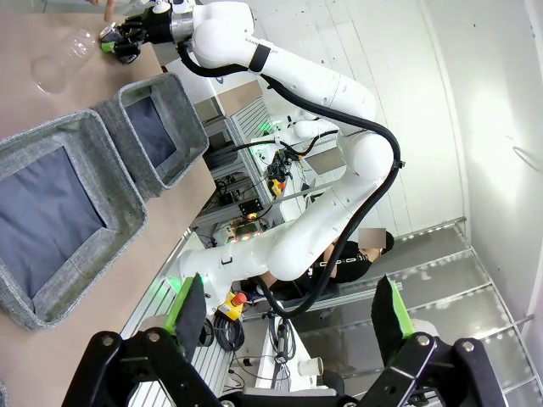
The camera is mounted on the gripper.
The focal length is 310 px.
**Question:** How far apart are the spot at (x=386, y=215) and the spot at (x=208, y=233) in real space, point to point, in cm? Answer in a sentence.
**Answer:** In the real scene, the spot at (x=386, y=215) and the spot at (x=208, y=233) are separated by 240.7 centimeters, point to point.

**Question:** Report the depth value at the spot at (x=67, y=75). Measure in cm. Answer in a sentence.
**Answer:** The z-distance from the camera to the spot at (x=67, y=75) is 44.5 centimeters.

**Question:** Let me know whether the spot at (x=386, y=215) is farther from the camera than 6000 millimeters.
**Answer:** nope

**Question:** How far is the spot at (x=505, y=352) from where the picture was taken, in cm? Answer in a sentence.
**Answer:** The spot at (x=505, y=352) lies at roughly 193.8 centimeters from the camera.

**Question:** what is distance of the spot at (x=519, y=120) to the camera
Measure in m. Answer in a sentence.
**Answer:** The camera is separated from the spot at (x=519, y=120) by 1.778 meters.

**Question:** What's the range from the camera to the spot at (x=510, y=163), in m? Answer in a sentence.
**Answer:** The range from the camera to the spot at (x=510, y=163) is 2.128 meters.

